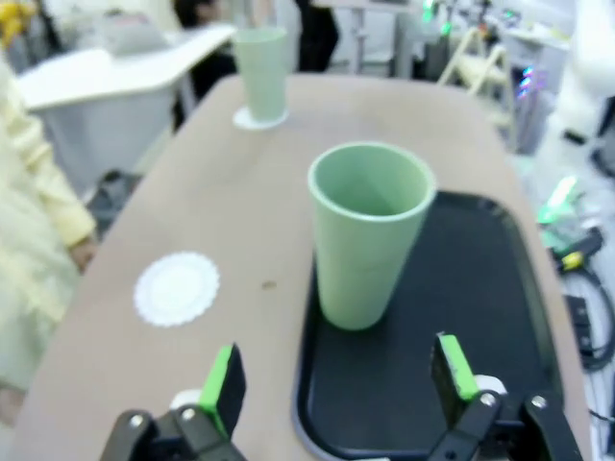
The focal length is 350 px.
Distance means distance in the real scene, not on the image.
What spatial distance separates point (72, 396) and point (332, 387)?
0.264 metres

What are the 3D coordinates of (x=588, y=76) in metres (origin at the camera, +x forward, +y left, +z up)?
(0.430, -0.504, 0.287)

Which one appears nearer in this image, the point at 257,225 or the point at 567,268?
the point at 257,225

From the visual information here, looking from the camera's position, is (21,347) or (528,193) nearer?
(21,347)

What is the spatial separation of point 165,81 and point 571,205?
3.433ft

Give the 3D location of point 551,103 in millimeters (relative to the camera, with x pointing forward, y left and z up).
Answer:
(1642, -1467, 804)

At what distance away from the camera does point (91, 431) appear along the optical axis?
0.251 meters

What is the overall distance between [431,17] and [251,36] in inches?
83.57

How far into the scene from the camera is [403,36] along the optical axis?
6.706ft

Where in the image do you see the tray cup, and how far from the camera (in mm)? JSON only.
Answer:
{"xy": [365, 233], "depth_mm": 218}

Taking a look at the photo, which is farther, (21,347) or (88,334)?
(21,347)

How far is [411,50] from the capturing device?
2.024 metres

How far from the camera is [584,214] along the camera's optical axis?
1.989ft

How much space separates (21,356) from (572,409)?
0.734 meters

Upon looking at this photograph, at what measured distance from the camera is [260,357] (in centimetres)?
31.5

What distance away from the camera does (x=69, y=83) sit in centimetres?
94.8

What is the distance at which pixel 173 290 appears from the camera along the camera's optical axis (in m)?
0.366

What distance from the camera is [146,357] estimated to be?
1.018 ft

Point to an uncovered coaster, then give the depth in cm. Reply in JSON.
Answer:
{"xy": [177, 286], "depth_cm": 37.0}
